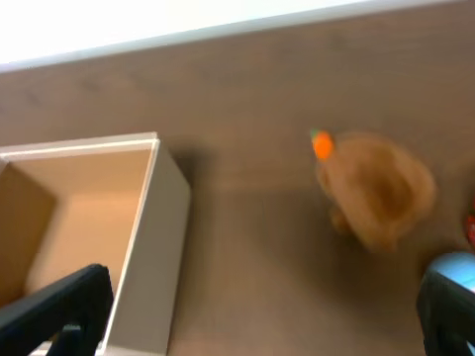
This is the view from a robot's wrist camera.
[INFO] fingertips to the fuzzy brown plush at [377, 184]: 20.9 centimeters
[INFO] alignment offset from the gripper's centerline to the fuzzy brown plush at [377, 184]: right: 10.0 centimeters, then down: 4.9 centimeters
